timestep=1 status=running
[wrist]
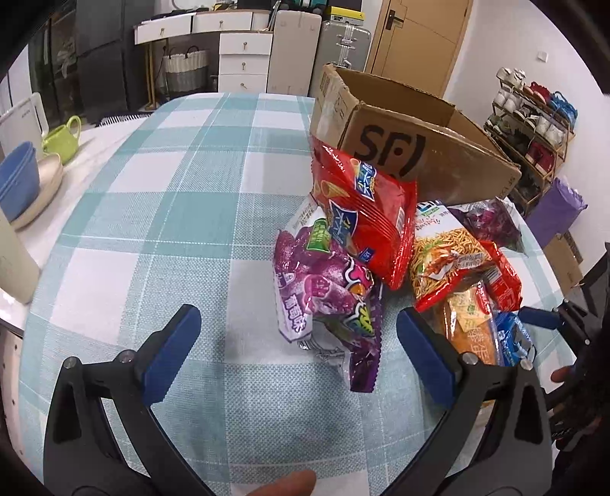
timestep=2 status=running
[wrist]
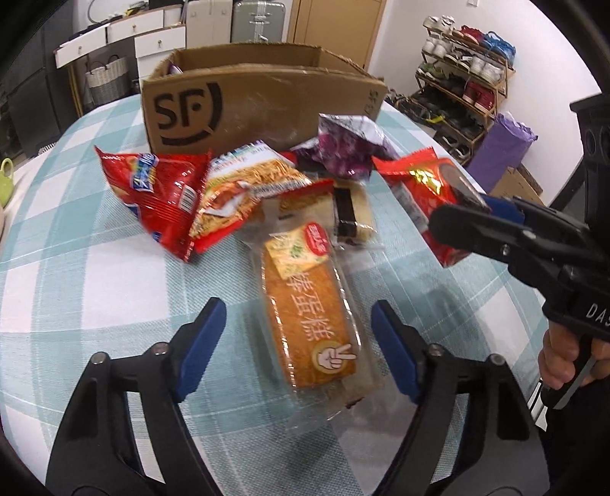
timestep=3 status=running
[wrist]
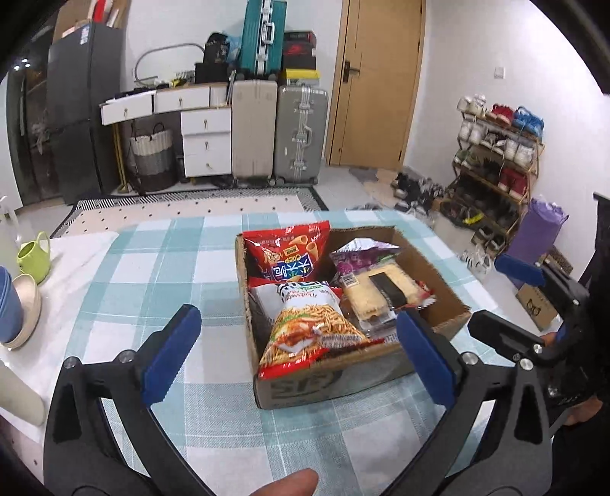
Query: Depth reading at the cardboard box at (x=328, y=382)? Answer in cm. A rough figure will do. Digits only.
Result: 19
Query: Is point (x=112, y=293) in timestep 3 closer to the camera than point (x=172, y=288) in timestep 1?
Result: no
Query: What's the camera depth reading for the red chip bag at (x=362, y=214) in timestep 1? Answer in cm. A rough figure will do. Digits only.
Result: 16
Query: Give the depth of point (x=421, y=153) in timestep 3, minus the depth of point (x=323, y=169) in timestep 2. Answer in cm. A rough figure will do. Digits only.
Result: 270
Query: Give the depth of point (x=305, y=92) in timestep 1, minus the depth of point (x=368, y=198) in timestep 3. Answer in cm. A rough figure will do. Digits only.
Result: -37
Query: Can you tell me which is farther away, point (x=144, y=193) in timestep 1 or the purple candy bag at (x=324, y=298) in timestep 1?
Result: point (x=144, y=193) in timestep 1
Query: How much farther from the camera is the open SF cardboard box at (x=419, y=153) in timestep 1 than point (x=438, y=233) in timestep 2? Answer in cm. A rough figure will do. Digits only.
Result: 8
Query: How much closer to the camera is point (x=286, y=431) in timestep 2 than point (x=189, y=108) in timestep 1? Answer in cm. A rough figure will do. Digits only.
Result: 30
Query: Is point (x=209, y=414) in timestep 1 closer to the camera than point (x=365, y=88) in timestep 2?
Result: yes
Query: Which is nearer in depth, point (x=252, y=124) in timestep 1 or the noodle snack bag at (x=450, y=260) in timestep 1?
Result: noodle snack bag at (x=450, y=260) in timestep 1
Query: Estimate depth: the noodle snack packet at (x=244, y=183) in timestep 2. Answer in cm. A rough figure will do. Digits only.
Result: 15
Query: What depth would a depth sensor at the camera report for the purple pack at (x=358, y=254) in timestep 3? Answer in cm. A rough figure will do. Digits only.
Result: 29
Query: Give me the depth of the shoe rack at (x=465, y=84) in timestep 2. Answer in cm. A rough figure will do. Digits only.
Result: 133
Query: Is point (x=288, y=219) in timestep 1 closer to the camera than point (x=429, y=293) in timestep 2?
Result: no
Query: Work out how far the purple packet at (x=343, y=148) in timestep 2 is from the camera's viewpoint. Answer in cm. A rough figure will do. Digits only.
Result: 19
